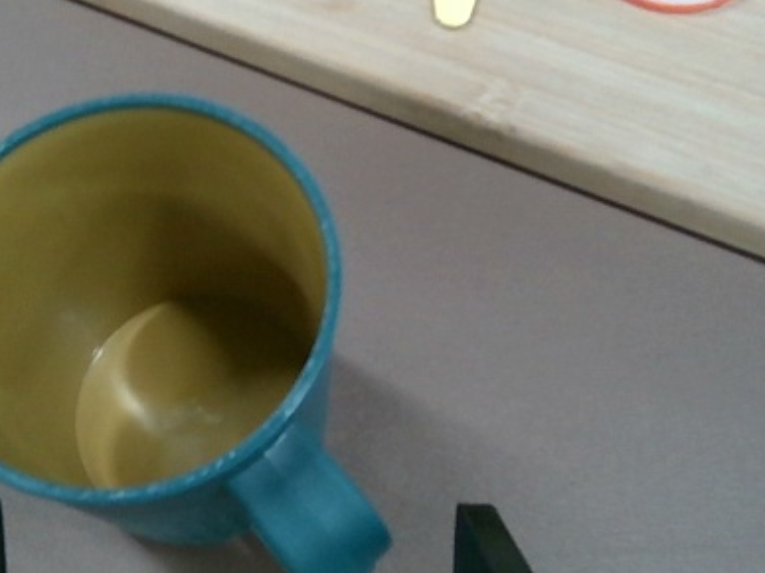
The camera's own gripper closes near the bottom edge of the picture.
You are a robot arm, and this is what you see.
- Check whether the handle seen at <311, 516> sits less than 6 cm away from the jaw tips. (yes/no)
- Yes
